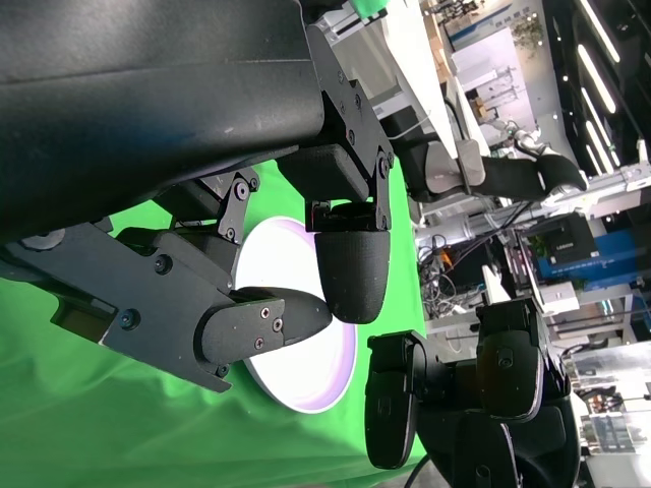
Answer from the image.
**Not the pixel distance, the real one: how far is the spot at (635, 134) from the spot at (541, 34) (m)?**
About 1.63 m

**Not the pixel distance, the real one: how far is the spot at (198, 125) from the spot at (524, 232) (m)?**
About 3.45 m

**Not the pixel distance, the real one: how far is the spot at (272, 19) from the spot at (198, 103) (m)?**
About 0.03 m

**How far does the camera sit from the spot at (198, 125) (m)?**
About 0.07 m

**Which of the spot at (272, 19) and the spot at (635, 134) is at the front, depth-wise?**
The spot at (272, 19)

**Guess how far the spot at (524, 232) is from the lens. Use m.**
About 3.15 m

